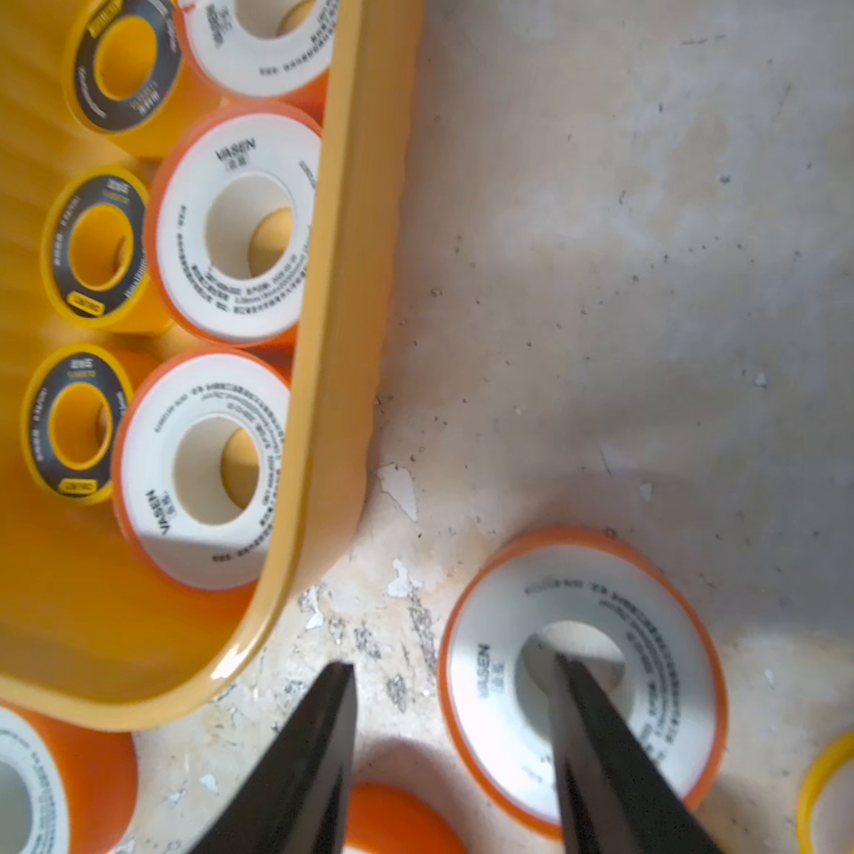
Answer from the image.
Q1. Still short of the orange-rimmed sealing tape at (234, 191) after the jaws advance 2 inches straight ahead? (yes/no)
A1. Yes.

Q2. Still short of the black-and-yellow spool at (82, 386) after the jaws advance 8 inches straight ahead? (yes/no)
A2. No.

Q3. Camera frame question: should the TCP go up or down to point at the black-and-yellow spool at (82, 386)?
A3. Up.

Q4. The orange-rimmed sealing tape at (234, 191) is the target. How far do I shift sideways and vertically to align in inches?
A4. Left: 2.6 inches, up: 3.2 inches.

